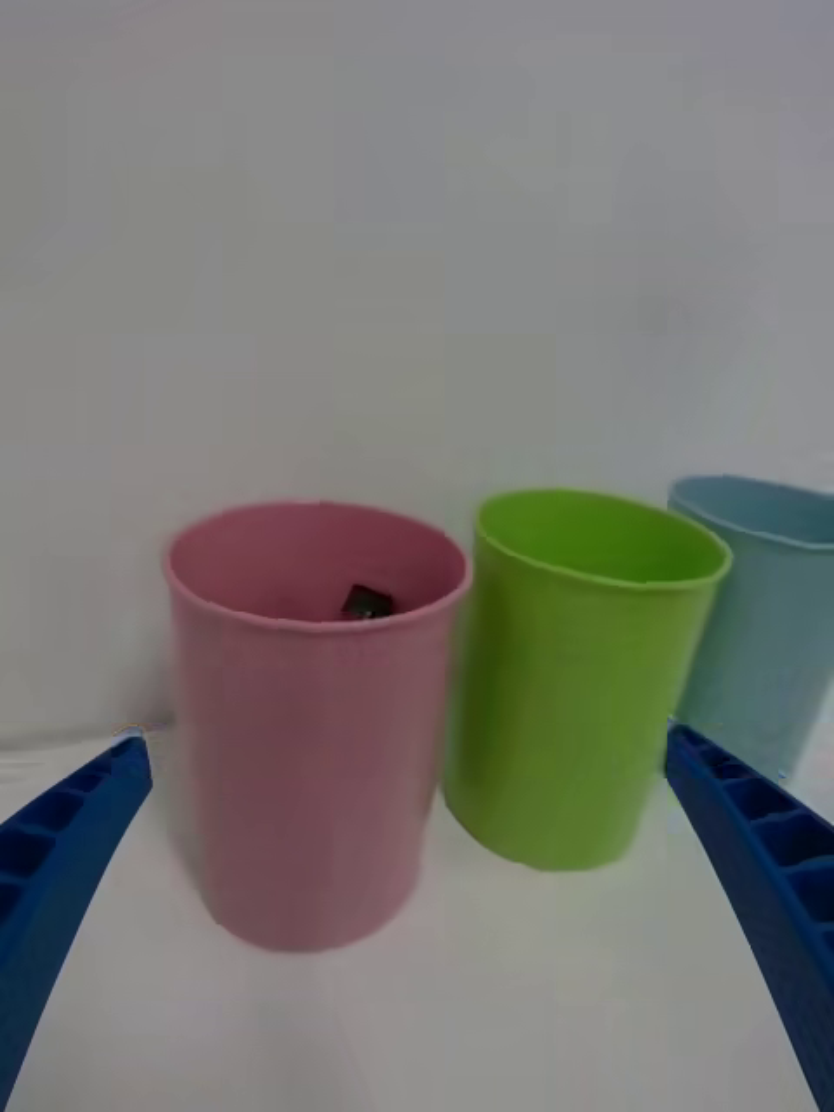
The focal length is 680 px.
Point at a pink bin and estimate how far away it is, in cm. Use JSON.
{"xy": [320, 730], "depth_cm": 32.3}
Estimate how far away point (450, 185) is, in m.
0.460
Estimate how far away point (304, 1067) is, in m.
0.334
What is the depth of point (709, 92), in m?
0.487
